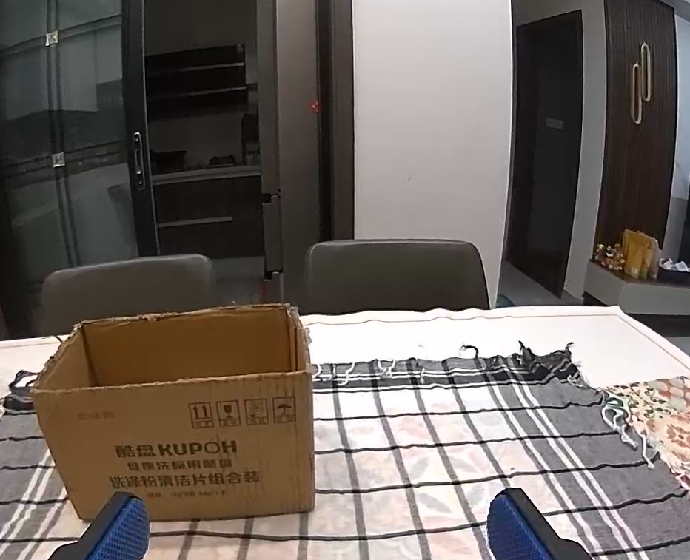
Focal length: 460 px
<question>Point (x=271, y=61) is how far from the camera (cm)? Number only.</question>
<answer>160.6</answer>
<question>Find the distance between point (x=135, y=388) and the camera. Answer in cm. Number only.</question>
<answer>30.2</answer>
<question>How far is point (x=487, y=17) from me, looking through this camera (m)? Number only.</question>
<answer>1.426</answer>
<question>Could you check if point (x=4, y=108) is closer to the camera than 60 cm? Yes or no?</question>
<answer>no</answer>
